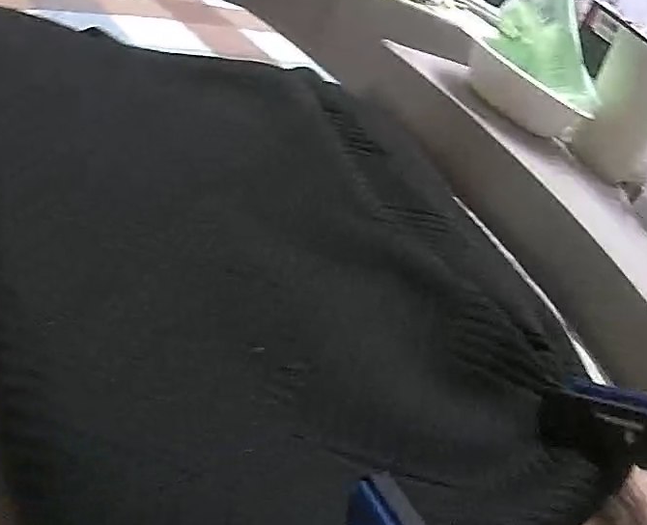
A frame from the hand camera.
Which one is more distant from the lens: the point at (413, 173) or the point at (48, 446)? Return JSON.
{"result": "point at (413, 173)"}
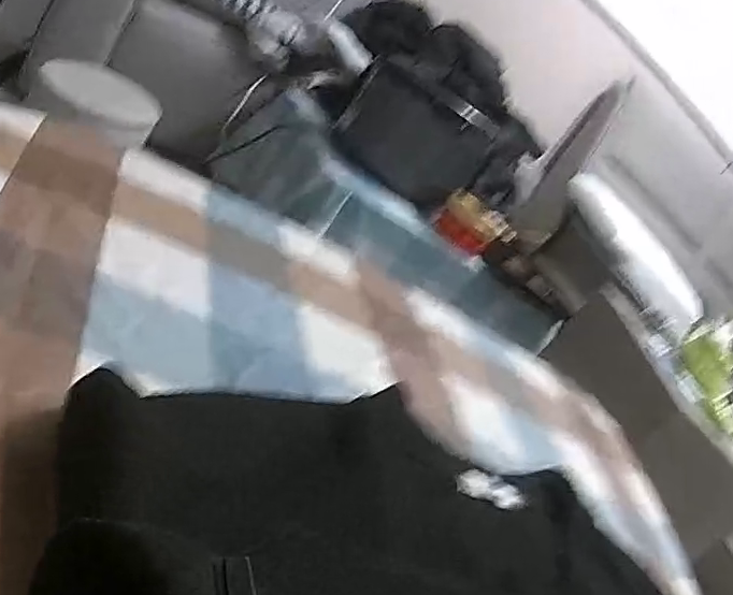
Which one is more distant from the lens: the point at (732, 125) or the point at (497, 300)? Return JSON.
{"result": "point at (732, 125)"}
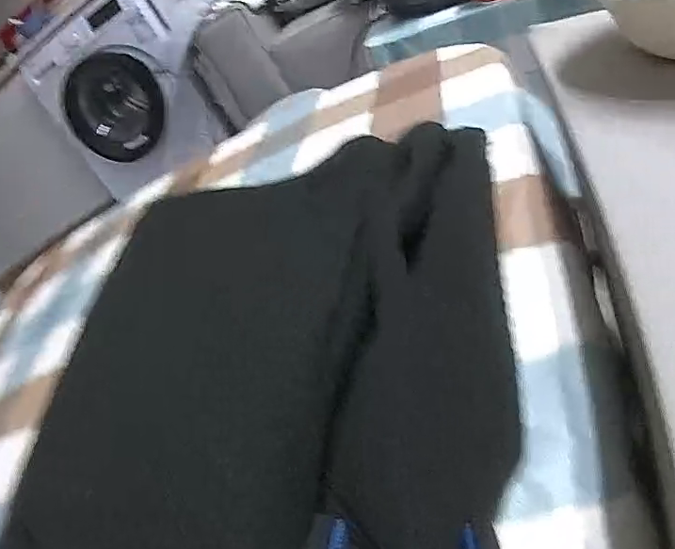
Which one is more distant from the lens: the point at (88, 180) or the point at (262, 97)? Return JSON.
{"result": "point at (88, 180)"}
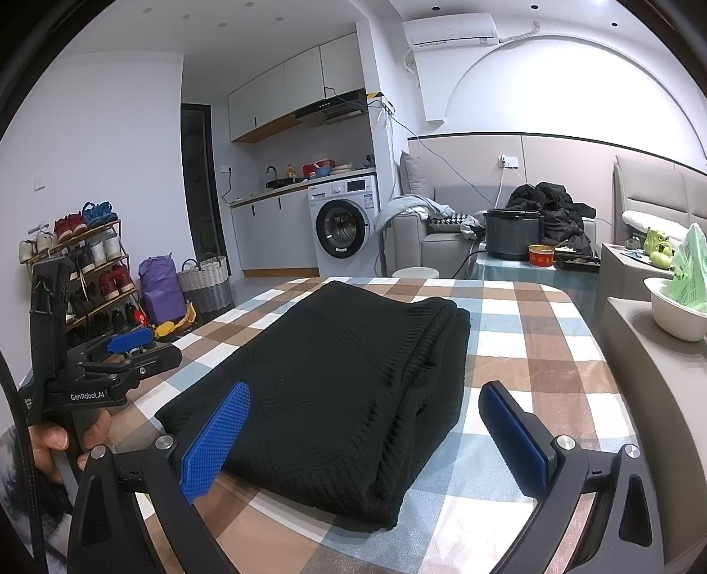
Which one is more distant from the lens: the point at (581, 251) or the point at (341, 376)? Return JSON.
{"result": "point at (581, 251)"}
